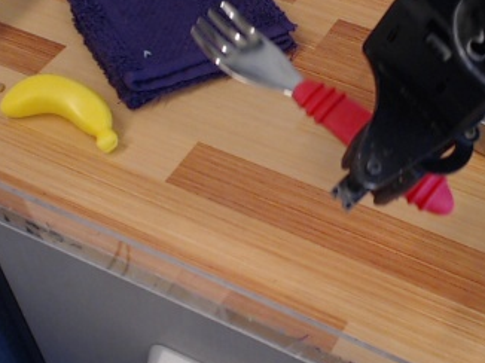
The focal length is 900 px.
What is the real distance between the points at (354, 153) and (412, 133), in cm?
3.6
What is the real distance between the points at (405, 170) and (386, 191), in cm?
2.8
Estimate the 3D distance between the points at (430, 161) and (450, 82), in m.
0.043
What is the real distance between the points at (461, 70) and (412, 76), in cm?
2.5
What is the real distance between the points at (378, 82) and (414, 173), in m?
0.036
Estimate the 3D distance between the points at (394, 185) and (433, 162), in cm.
1.7
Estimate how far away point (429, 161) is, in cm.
33.1
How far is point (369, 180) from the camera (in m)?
0.303
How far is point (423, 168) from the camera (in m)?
0.329
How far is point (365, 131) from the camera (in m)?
0.330
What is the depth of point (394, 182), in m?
0.337
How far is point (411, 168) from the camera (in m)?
0.327
